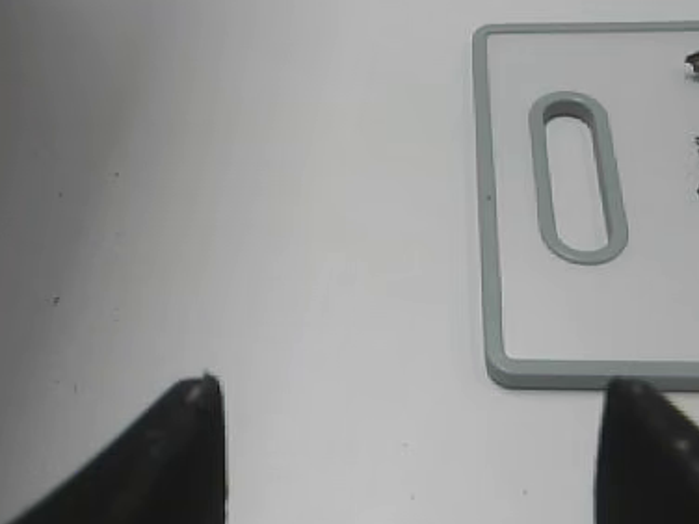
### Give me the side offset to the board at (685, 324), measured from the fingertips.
right 0.121 meters

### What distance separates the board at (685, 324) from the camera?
0.389 meters

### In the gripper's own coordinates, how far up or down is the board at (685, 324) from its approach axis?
down 0.112 meters

